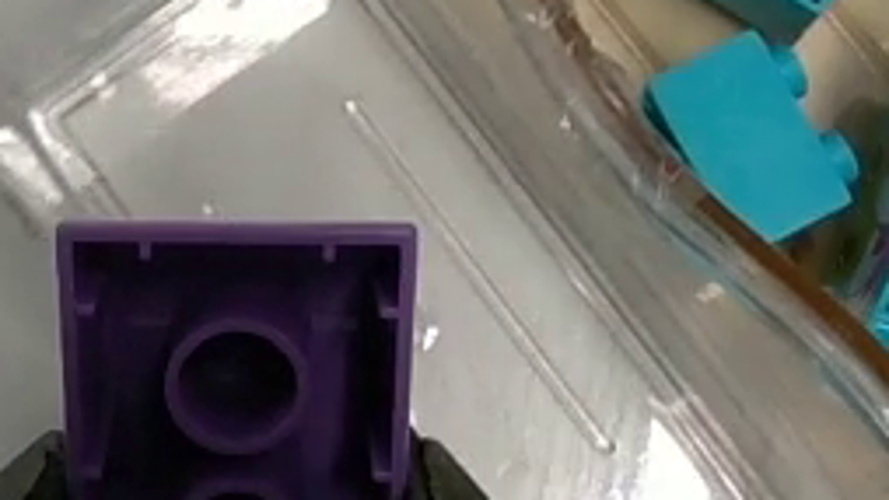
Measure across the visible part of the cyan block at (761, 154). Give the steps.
Actual size ≈ 3.1 cm
Opposite edges: (704, 55), (804, 228)
Size in pixels = √((804 - 704)² + (228 - 55)²) = 200 px
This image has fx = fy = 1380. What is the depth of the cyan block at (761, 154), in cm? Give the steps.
Distance from the camera = focal length · actual size / size in pixels = 1380 · 3.1 / 200 = 21.4 cm
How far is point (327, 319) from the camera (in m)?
0.139
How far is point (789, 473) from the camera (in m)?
0.233
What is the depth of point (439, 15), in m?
0.249
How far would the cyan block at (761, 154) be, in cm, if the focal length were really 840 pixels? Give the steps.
Distance from the camera = focal length · actual size / size in pixels = 840 · 3.1 / 200 = 13.0 cm
